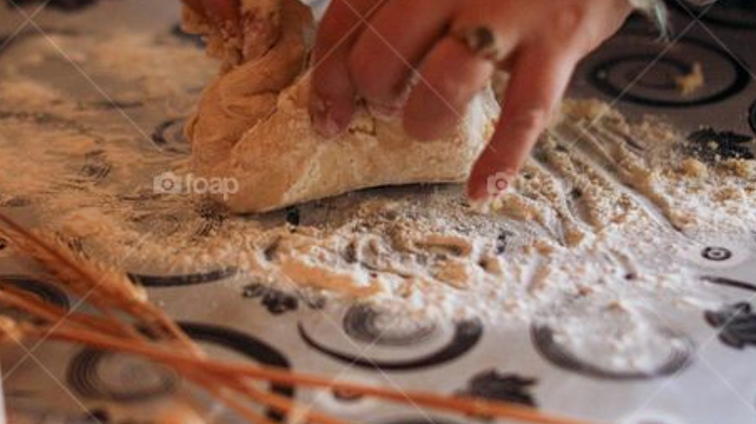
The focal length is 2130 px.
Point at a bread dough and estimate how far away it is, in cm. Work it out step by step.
Pixel: (286, 142)
Edges: (199, 109), (473, 159)
Span in pixels = √((473 - 199)² + (159 - 109)²) = 279 px
Physical span ≈ 11.5 cm
Distance = focal length × physical span / span in pixels = 2130 × 11.5 / 279 = 87.8 cm
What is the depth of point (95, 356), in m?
0.789
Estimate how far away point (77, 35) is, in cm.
107.0
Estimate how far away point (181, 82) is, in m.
1.016
